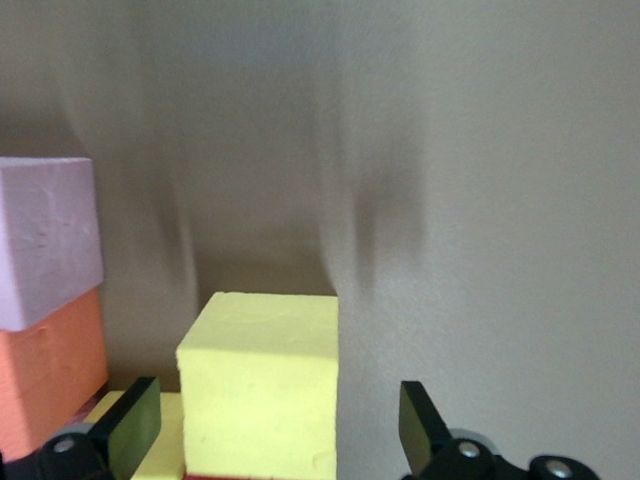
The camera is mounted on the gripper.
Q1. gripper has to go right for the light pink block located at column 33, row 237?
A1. no

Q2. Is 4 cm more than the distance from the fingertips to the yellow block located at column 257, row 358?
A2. yes

